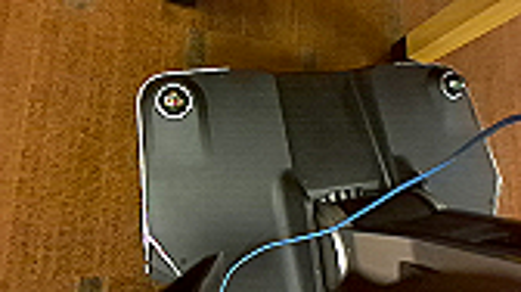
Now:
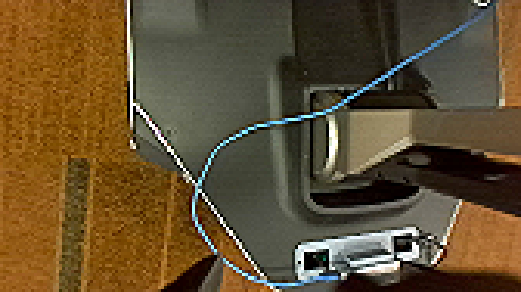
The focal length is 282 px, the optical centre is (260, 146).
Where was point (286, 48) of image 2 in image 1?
[285, 162]
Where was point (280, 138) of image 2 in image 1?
[290, 253]
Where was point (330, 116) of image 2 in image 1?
[336, 234]
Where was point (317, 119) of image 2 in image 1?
[324, 237]
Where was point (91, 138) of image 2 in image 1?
[104, 253]
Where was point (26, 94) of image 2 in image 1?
[44, 218]
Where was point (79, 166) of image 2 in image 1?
[91, 284]
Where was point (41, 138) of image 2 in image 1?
[55, 260]
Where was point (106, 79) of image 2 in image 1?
[120, 194]
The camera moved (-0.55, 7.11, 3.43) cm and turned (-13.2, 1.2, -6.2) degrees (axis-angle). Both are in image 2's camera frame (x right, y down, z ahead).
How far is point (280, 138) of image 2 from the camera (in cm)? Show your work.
Match in image 1: (290, 253)
Lens distortion: small
With the camera's turn undone = (290, 253) rotated by (13.2, -1.2, 6.2) degrees = (275, 186)
Shift in y = 186 − 138 = 48 px
Pixels from centre = 186 − 146 = 40 px
Depth = (focal length × move down − pixels from centre × move ahead) / shift = (282 × 7.11 − 40 × 3.43) / 48 = (2005.02 − 137.2) / 48 = 1867.82 / 48 = 38.9 cm
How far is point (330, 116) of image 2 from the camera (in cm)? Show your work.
Match in image 1: (336, 234)
Lens distortion: small
With the camera's turn undone = (336, 234) rotated by (13.2, -1.2, 6.2) degrees = (320, 173)
Shift in y = 173 − 116 = 57 px
Pixels from centre = 173 − 146 = 27 px
Depth = (focal length × move down − pixels from centre × move ahead) / shift = (282 × 7.11 − 27 × 3.43) / 57 = (2005.02 − 92.61) / 57 = 1912.41 / 57 = 33.6 cm
